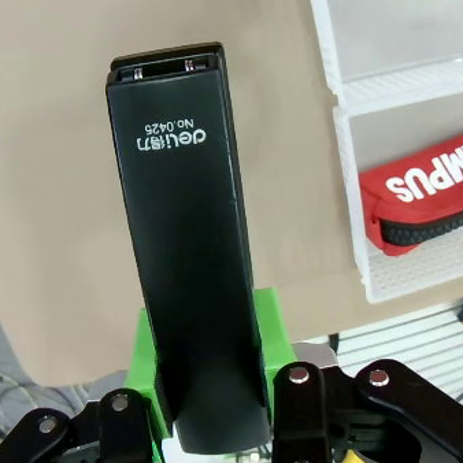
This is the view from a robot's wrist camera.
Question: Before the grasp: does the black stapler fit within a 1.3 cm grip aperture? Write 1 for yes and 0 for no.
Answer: 0

